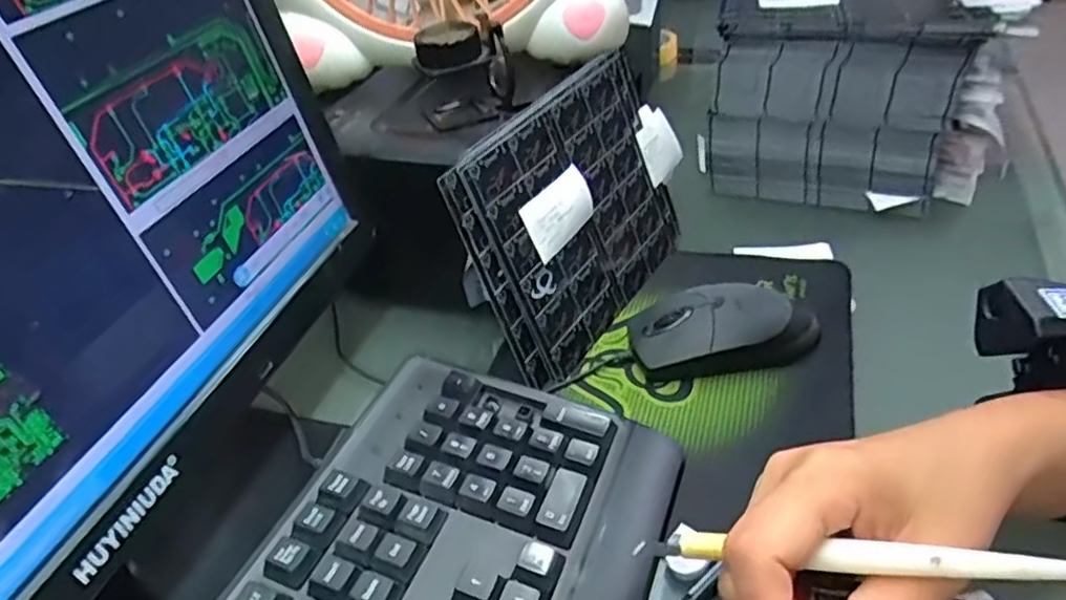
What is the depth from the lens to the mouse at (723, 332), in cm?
41.7
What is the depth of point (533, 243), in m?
0.440
